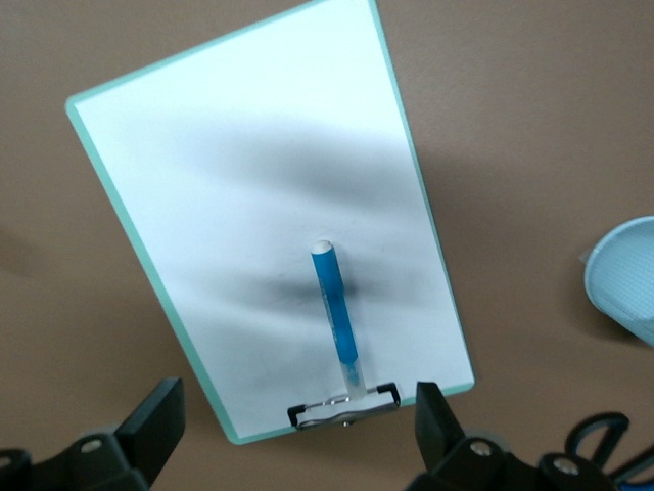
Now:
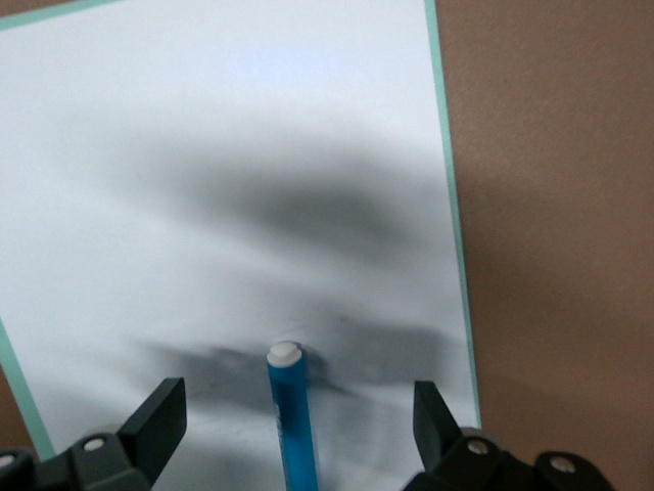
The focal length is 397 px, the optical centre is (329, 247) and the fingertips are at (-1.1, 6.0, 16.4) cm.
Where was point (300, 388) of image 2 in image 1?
[335, 266]
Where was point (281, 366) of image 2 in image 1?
[320, 253]
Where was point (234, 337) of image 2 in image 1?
[288, 242]
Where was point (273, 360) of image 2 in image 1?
[314, 251]
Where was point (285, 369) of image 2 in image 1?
[323, 254]
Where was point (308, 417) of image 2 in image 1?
[342, 286]
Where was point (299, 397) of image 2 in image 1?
[335, 272]
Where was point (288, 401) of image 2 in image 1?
[328, 275]
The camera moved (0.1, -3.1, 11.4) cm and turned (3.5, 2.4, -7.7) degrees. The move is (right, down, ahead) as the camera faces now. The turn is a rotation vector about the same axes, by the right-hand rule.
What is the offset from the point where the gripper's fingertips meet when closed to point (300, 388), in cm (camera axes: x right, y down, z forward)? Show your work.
Match in image 1: (335, 266)
Lens distortion: small
With the camera's turn undone = (335, 266) rotated by (-3.5, -2.4, 7.7) degrees = (314, 290)
Disparity in y = 290 - 388 = -98 px
Pixels from centre = 290 - 247 = 43 px
Depth = (focal length × move down - pixels from centre × move ahead) / disparity = (397 × (-3.1) - 43 × 11.4) / (-98) = (-1230.7 - 490.2) / (-98) = -1720.9 / (-98) = 17.6 cm
Right of the camera = (x - centre x) × depth / focal length = (300 - 329) × 17.6 / 397 = -1.3 cm
Down from the camera = (y - centre y) × depth / focal length = (388 - 247) × 17.6 / 397 = 6.3 cm
Offset = (right, down, depth) - fingertips = (-1.3, 6.3, 17.6) - (-1.1, 6.0, 16.4) = (-0.2, 0.3, 1.2) cm
Is that point where the fingertips would close? maybe
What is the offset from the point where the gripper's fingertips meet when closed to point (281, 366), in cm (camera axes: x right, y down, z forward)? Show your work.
Match in image 1: (320, 253)
Lens distortion: small
With the camera's turn undone = (320, 253) rotated by (-3.5, -2.4, 7.7) degrees = (301, 275)
Disparity in y = 275 - 366 = -91 px
Pixels from centre = 275 - 247 = 28 px
Depth = (focal length × move down - pixels from centre × move ahead) / disparity = (397 × (-3.1) - 28 × 11.4) / (-91) = (-1230.7 - 319.2) / (-91) = -1549.9 / (-91) = 17.0 cm
Right of the camera = (x - centre x) × depth / focal length = (281 - 329) × 17.0 / 397 = -2.1 cm
Down from the camera = (y - centre y) × depth / focal length = (366 - 247) × 17.0 / 397 = 5.1 cm
Offset = (right, down, depth) - fingertips = (-2.1, 5.1, 17.0) - (-1.1, 6.0, 16.4) = (-1.0, -0.9, 0.6) cm
Is that point where the fingertips would close? maybe
